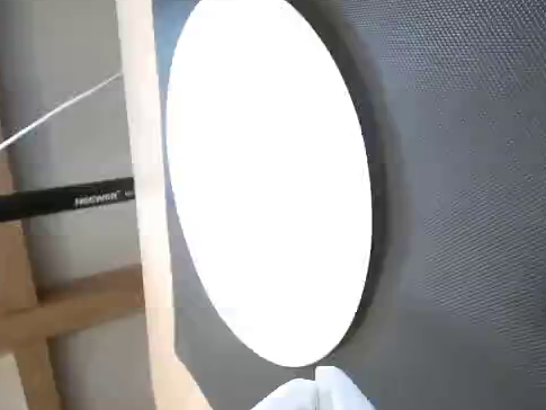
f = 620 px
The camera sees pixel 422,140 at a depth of 164 mm.
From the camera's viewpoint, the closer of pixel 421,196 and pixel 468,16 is pixel 468,16.
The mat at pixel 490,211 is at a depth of 150 mm.
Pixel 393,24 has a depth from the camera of 160 mm.
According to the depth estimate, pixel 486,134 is 145 mm from the camera.
